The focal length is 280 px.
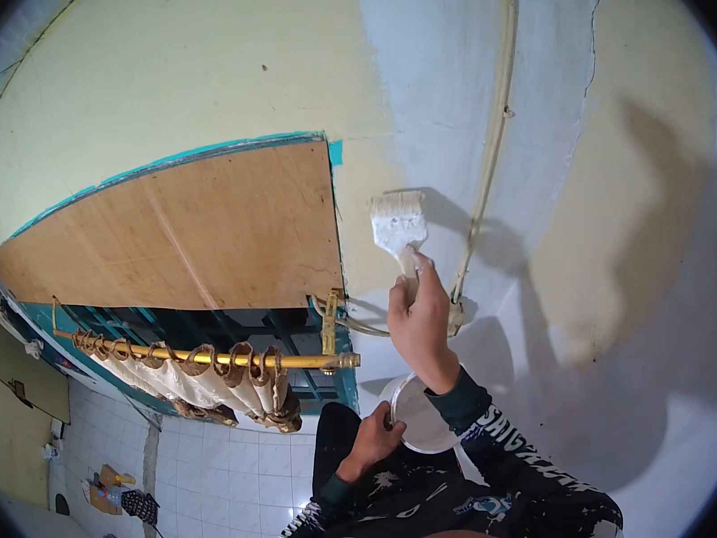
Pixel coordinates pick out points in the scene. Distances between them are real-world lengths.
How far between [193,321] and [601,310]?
120.6cm

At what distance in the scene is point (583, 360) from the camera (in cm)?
34.9

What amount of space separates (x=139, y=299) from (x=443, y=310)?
75.6 centimetres

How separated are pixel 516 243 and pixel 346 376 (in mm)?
767

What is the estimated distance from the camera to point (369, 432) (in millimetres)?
418

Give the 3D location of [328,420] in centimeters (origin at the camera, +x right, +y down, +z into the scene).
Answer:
(-8.7, 45.7, 74.1)

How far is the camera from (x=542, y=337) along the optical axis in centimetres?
48.5

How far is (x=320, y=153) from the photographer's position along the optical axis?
0.358 meters

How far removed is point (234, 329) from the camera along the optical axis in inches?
36.28

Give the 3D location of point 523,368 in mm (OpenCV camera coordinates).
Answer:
(400, 241, 548)

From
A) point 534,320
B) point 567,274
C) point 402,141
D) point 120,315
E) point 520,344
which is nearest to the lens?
point 402,141

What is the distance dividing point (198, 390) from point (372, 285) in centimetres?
65.5

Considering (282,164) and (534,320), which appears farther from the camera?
(534,320)

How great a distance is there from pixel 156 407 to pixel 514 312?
3.048 meters

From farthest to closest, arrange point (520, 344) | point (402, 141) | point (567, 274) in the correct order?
point (520, 344), point (567, 274), point (402, 141)

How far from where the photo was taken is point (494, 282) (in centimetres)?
59.5

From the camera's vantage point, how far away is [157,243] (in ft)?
1.500

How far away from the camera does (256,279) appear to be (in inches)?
21.58

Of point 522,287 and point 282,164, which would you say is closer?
point 282,164

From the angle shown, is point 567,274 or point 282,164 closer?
point 282,164

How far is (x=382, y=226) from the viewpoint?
0.369 m

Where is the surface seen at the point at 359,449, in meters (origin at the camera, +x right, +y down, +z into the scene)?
(0.003, 0.311, 0.403)

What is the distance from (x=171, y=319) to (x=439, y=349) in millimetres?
1088
